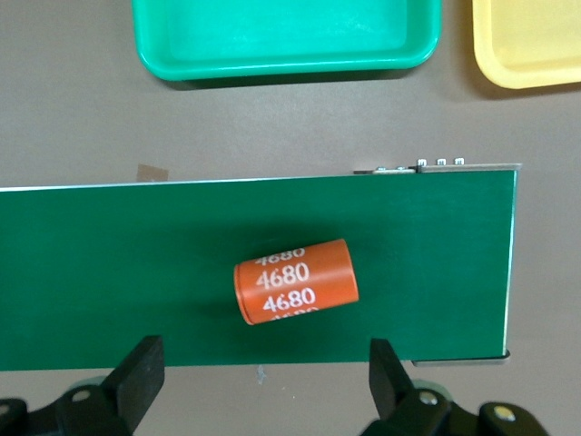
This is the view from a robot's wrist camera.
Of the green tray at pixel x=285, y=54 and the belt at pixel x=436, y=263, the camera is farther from the green tray.
